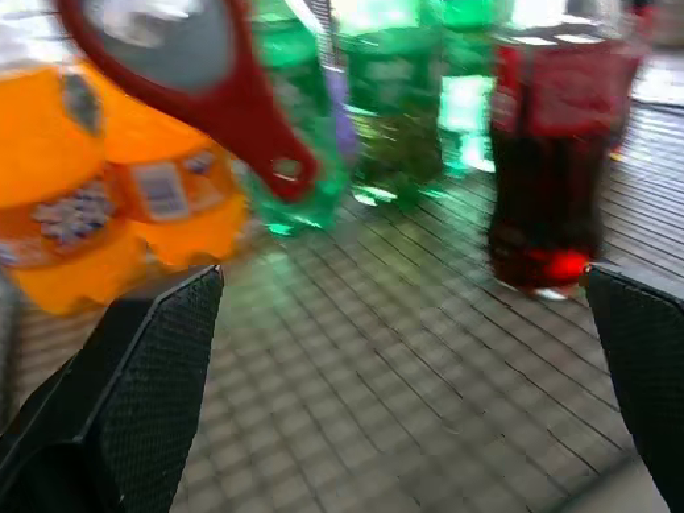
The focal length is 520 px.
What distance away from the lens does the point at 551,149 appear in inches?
7.80

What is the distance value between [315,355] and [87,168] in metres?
0.136

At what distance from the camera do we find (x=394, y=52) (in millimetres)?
265

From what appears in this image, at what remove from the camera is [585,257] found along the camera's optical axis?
220 mm

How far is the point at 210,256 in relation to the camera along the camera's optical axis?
0.286 m

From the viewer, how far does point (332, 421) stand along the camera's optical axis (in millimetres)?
189

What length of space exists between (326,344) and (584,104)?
0.459 feet

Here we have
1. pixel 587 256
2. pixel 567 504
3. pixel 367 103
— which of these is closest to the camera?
pixel 567 504

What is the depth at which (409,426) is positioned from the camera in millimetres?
182

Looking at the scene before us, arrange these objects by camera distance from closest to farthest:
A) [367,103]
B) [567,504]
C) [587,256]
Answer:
[567,504] < [587,256] < [367,103]

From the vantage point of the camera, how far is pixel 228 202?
0.275 m

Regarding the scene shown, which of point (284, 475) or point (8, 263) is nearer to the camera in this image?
point (284, 475)

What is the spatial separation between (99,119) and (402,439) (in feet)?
0.636

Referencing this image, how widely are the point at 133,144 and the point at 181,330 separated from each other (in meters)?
0.191

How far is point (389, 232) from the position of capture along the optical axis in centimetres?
29.9

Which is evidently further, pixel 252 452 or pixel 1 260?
pixel 1 260

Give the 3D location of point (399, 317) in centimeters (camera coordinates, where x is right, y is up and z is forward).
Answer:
(2.6, -2.7, 23.3)

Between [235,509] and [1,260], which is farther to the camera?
[1,260]

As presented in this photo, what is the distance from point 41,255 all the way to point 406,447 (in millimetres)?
184

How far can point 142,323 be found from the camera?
7.2cm

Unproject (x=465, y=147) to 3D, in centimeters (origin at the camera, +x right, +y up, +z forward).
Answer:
(7.9, 7.0, 33.0)

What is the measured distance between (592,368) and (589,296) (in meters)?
0.107

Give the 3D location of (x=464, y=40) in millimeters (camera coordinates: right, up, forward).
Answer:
(70, 124, 292)
